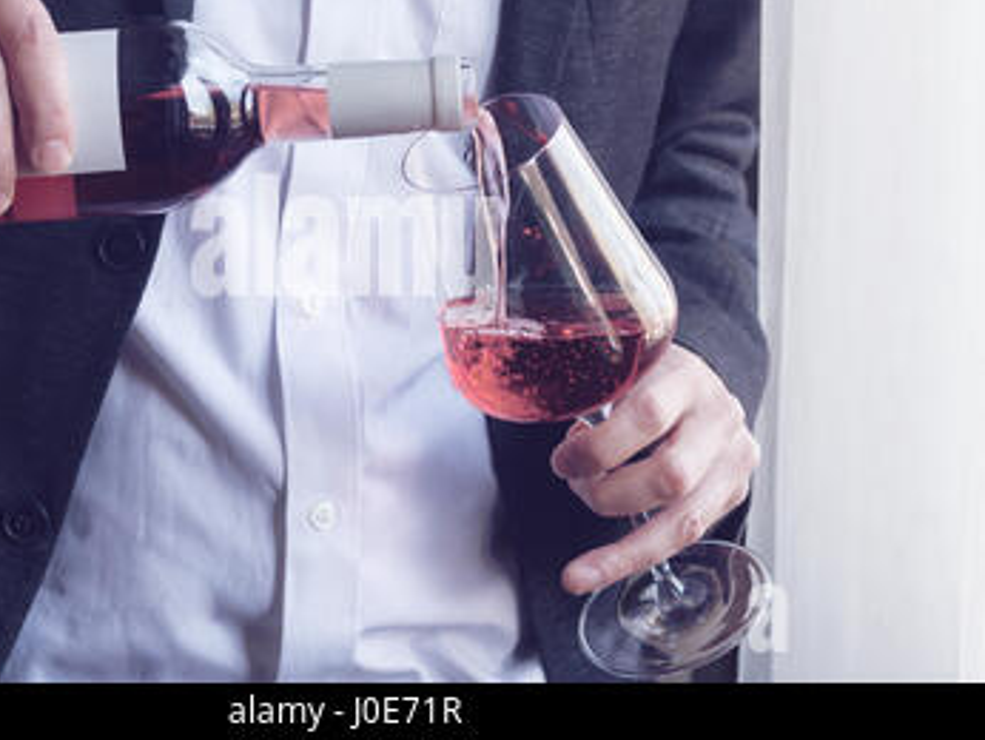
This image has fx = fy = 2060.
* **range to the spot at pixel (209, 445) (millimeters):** 905
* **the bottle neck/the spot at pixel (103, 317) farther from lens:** spot at pixel (103, 317)
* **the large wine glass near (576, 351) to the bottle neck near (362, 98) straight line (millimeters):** 157
